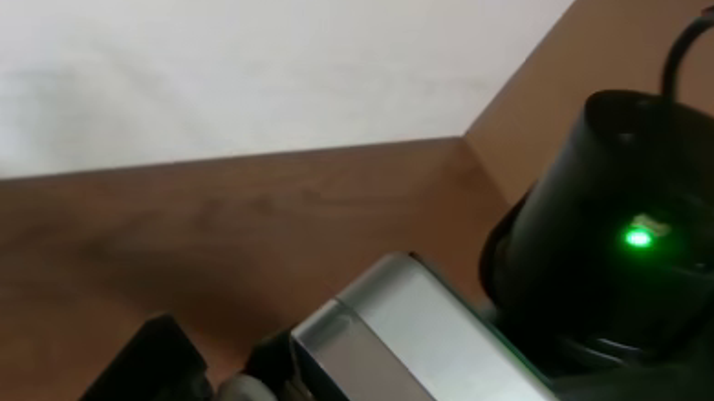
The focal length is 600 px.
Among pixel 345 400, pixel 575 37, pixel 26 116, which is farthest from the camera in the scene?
pixel 575 37

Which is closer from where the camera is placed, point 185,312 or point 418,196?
point 185,312

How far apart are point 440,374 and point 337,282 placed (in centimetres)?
65.4

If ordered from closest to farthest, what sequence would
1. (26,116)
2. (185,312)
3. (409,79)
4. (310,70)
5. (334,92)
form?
1. (26,116)
2. (185,312)
3. (310,70)
4. (334,92)
5. (409,79)

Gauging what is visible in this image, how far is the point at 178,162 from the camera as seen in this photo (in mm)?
724

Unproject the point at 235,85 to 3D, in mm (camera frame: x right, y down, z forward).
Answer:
(-138, -129, 666)

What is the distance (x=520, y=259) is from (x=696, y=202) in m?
0.04

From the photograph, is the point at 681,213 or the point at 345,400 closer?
the point at 345,400

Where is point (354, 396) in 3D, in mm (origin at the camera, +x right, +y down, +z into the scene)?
(-1, 27, 81)

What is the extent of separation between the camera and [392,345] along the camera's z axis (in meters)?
0.08

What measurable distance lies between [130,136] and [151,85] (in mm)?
76

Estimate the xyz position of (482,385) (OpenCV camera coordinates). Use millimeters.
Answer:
(17, 25, 82)

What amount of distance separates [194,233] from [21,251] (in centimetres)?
18.7

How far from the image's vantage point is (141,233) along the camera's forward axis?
0.63 meters

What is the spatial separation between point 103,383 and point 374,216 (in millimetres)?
720

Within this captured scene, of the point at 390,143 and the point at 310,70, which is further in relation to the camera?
the point at 390,143

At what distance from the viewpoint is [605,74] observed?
890mm

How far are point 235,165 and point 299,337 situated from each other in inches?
27.66

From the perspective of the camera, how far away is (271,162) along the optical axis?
31.89 inches

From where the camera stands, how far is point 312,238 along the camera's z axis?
75.7cm

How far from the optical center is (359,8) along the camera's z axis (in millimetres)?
673

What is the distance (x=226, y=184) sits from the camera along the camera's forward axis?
743 millimetres

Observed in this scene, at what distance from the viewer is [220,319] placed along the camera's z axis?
61.5cm
